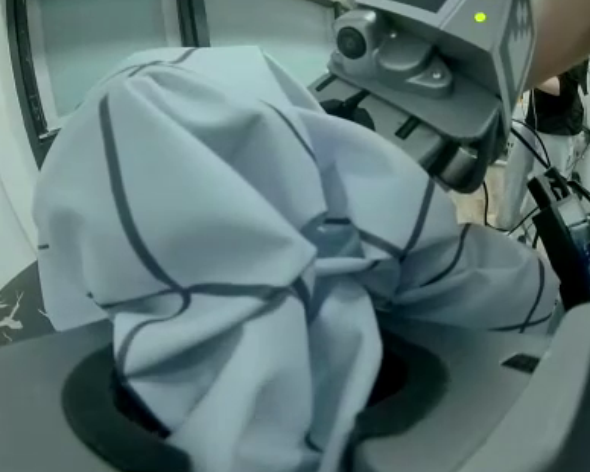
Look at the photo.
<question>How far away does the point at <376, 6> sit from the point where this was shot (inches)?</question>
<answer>about 3.1 inches</answer>
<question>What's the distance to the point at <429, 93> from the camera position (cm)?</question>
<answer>about 8.7 centimetres</answer>
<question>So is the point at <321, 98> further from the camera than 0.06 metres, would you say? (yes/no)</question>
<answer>yes</answer>
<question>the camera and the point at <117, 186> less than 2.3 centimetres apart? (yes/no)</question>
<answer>no</answer>
